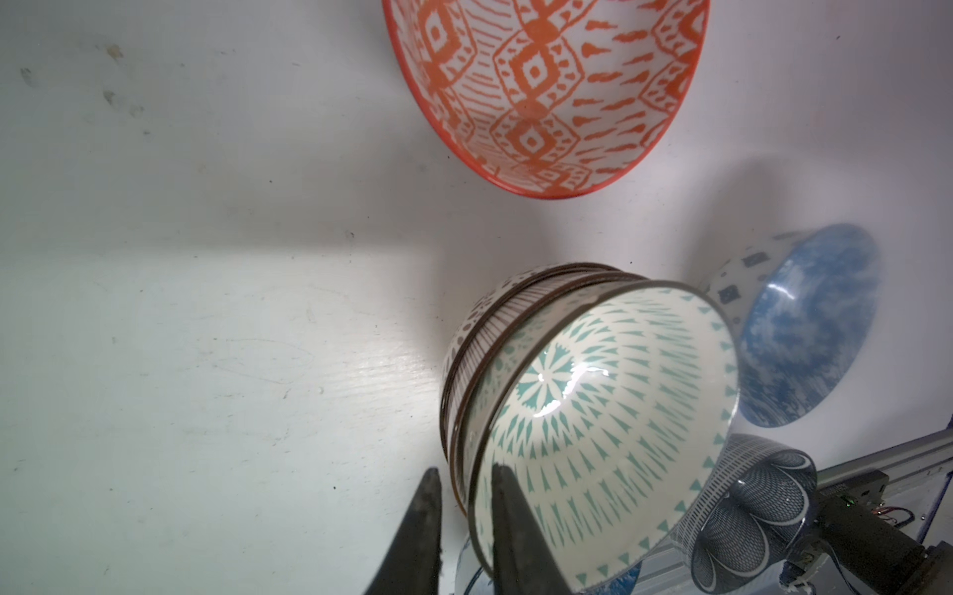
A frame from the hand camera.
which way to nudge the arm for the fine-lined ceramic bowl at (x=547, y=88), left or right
Right.
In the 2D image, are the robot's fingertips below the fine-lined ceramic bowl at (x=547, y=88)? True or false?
True.
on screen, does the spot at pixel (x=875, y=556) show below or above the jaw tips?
Below.
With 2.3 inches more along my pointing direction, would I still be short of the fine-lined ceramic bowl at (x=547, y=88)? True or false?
True.
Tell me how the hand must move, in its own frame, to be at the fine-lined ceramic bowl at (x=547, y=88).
Right 1.4 inches, up 3.9 inches, forward 4.6 inches.
